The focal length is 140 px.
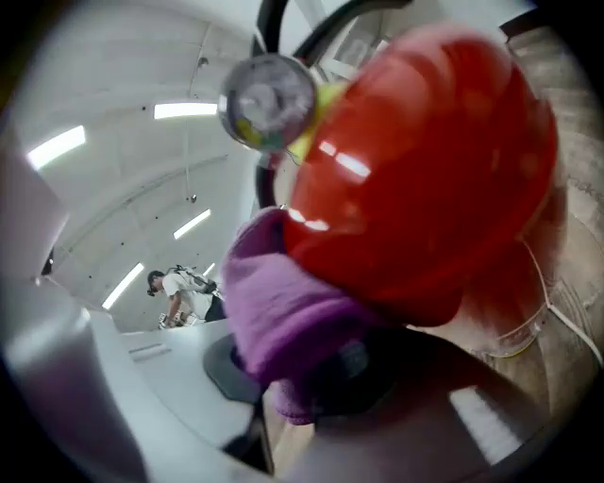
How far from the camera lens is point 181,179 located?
2394 millimetres

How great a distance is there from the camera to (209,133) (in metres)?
2.254

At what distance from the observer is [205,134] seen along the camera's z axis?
2196mm

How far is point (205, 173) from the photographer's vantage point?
9.405ft

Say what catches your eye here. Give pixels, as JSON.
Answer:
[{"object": "gauge", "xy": [267, 102]}]

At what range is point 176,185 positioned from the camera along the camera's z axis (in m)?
2.357
